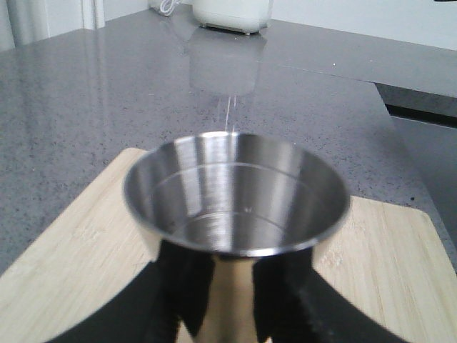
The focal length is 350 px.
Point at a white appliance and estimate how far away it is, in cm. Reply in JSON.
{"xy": [232, 14], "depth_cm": 90.1}
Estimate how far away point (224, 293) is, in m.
0.060
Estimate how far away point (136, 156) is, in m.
0.321
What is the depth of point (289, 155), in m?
0.088
